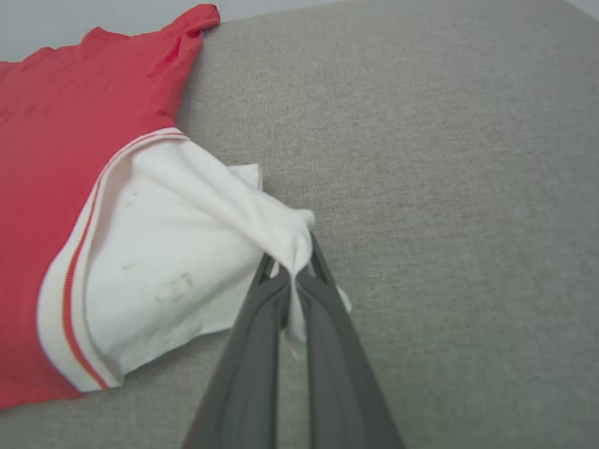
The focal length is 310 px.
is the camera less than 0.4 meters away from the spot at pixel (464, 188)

yes

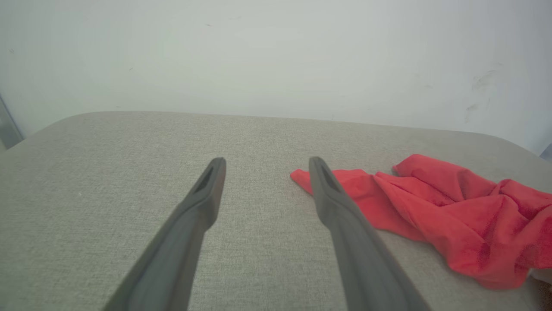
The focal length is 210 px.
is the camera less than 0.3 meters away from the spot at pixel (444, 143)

no

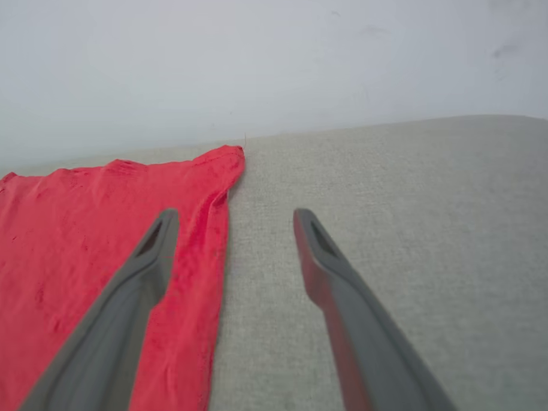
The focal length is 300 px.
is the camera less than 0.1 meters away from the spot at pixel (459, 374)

no

